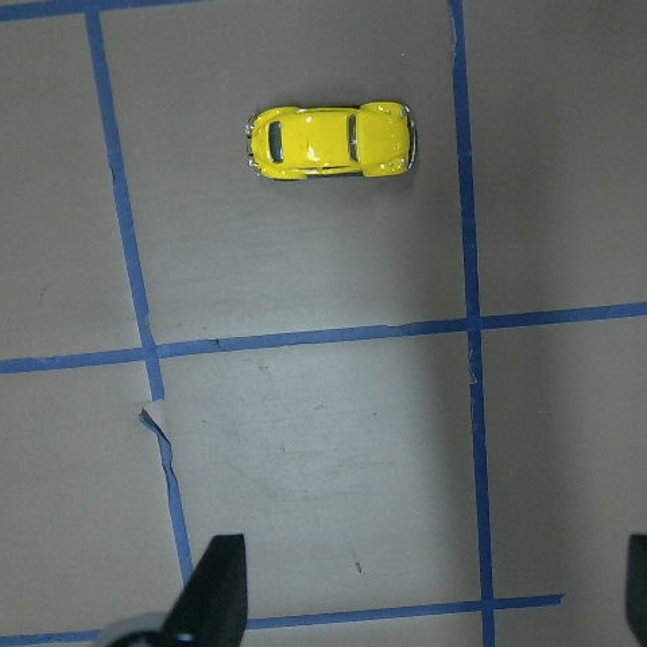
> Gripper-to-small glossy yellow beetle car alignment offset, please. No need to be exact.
left: 1 inch, up: 6 inches
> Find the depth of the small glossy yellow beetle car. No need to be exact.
about 16 inches
